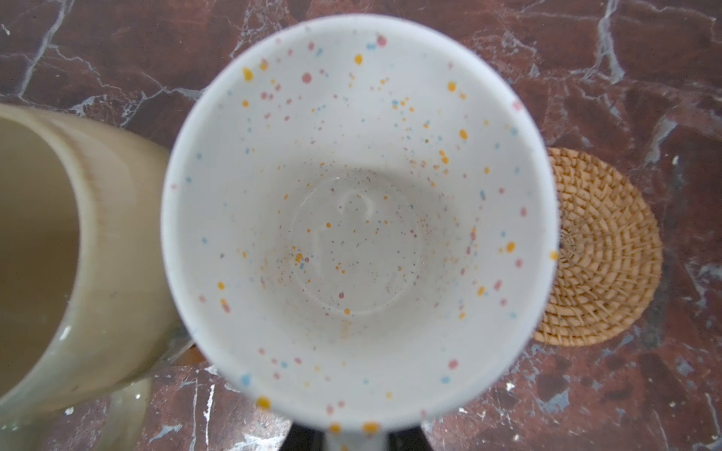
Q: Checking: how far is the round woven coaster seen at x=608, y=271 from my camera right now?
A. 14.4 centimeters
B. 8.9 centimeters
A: A
